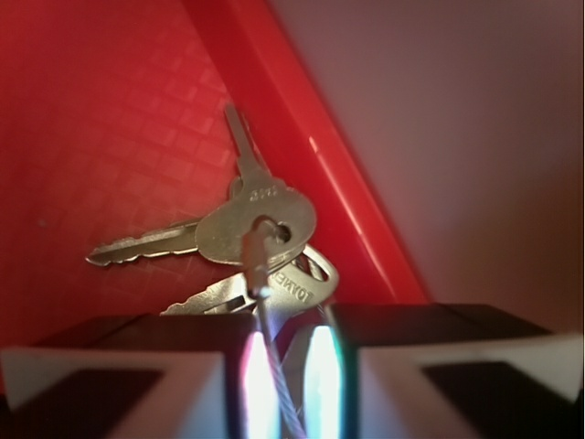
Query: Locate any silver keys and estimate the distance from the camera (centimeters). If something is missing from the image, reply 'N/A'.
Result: x=257, y=225, 8.8 cm
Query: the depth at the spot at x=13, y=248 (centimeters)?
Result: 7.5 cm
